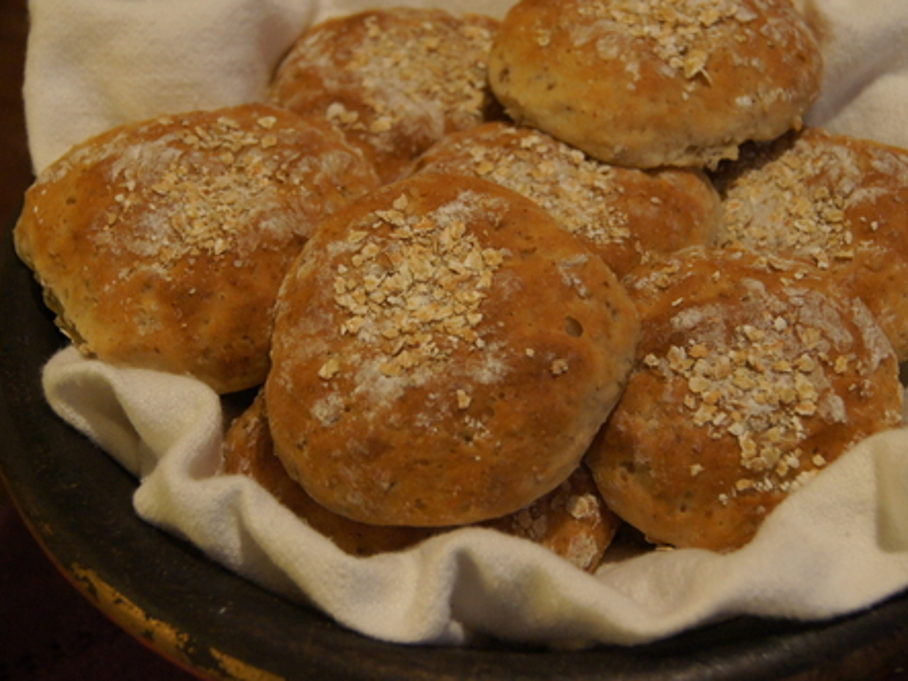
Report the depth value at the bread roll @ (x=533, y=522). 286 mm
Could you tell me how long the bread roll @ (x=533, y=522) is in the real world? 90 mm
